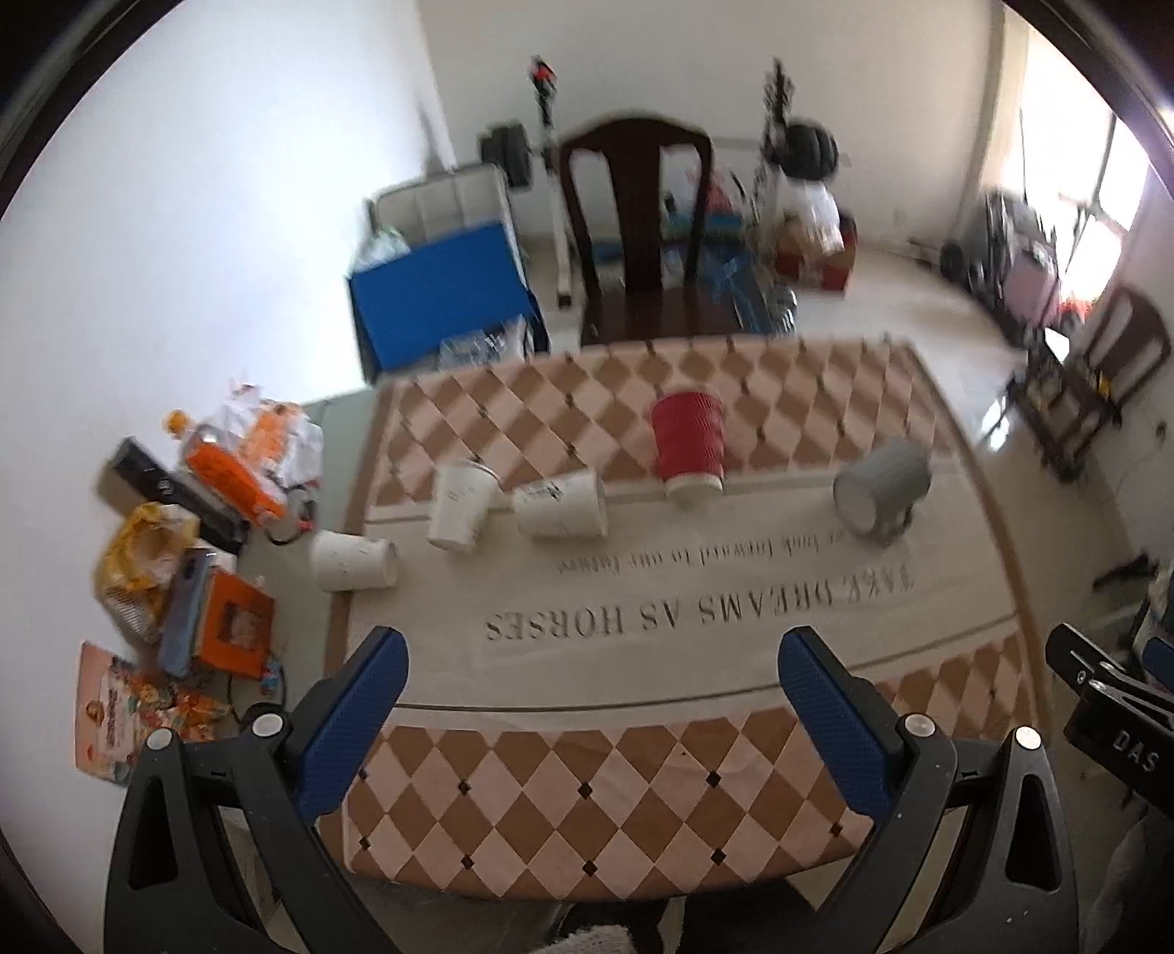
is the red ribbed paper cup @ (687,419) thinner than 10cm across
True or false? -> True
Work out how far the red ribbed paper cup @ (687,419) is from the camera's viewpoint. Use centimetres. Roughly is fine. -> 48cm
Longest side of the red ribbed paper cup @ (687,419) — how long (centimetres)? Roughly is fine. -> 12cm
